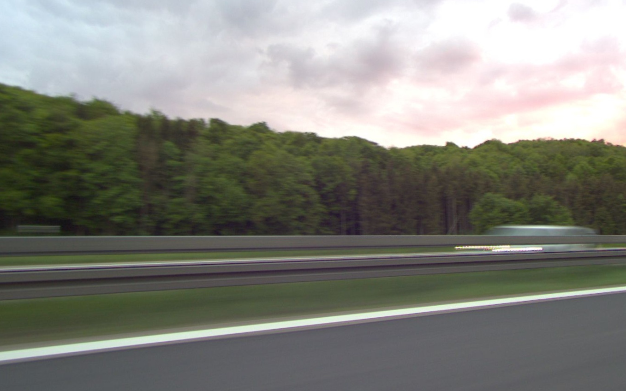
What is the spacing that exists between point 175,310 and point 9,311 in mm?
2177

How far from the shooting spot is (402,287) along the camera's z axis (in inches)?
348

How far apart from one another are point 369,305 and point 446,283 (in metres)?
2.41

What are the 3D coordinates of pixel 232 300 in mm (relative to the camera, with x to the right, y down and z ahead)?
(-1349, 1695, 7635)

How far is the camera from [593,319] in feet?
22.9

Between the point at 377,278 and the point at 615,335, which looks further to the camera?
the point at 377,278

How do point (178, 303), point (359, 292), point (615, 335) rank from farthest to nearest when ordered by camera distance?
point (359, 292)
point (178, 303)
point (615, 335)

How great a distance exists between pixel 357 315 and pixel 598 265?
772cm

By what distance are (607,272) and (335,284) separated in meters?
8.56

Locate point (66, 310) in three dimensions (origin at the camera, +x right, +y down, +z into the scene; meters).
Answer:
(-3.63, 1.63, 6.88)

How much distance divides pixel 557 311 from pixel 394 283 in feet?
10.00

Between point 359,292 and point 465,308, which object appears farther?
point 359,292

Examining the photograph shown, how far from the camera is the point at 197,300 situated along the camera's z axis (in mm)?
7513

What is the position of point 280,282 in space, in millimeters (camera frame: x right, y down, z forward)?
(-506, 1305, 7107)

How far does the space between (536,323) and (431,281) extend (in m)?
3.42

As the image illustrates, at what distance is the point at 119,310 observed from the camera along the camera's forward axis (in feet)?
21.1

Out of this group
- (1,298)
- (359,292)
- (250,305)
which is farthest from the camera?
(359,292)

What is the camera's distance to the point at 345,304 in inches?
308

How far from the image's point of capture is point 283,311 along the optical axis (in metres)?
7.08

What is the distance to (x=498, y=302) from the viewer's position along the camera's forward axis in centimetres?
826

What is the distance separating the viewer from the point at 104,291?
6.04 meters

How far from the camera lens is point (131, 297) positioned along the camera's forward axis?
6.14 metres

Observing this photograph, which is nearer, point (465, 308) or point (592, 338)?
point (592, 338)
